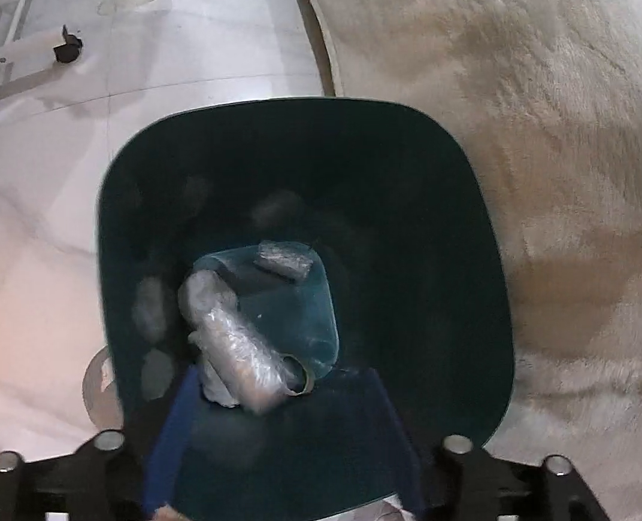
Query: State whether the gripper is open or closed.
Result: open
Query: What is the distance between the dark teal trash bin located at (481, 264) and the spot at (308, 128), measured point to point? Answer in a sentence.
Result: The dark teal trash bin located at (481, 264) and the spot at (308, 128) are 14.0 cm apart.
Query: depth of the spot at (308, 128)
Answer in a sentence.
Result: By my estimate, the spot at (308, 128) is 22.0 cm from the camera.
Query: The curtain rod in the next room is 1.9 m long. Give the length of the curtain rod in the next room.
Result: 1.9 m
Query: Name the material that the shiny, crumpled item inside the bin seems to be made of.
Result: clear plastic
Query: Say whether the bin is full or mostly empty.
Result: mostly empty
